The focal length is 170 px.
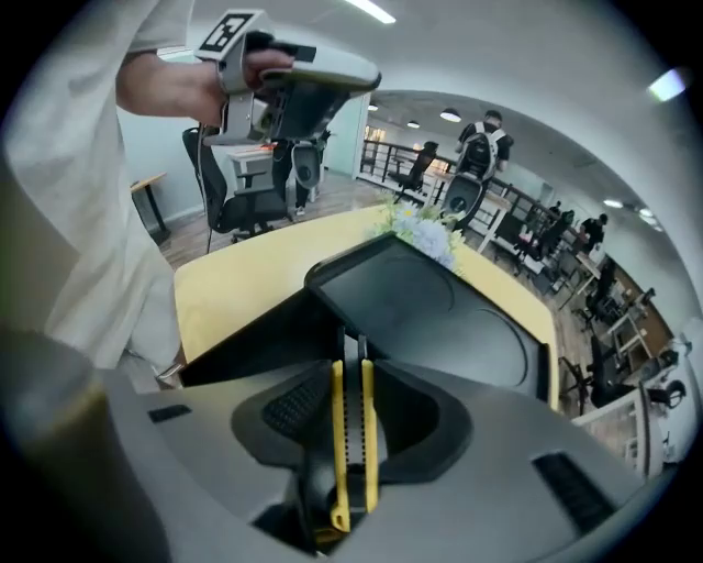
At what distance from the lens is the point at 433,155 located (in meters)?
2.087

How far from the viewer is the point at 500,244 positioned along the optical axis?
2163mm

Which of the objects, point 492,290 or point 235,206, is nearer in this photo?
point 492,290

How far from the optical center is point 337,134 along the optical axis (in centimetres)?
296.5

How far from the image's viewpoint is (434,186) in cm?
181.7

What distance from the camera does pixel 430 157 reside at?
210.3 cm

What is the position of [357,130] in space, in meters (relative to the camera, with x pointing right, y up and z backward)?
(0.143, 3.295, -2.925)

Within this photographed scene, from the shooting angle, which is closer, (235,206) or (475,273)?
(475,273)

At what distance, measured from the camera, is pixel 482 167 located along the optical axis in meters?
1.083

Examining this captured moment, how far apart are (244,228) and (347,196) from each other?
2121 millimetres

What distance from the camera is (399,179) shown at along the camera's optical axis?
98.09 inches

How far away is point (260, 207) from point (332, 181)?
2.761 meters

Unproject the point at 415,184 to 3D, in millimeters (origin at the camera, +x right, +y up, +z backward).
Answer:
(1056, 1560, -2390)

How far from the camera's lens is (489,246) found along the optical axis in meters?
2.133

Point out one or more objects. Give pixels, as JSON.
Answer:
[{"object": "box", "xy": [264, 335]}]

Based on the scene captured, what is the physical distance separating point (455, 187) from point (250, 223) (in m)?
1.784

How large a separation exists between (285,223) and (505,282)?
1.995m

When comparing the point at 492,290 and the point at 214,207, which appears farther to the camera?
the point at 214,207
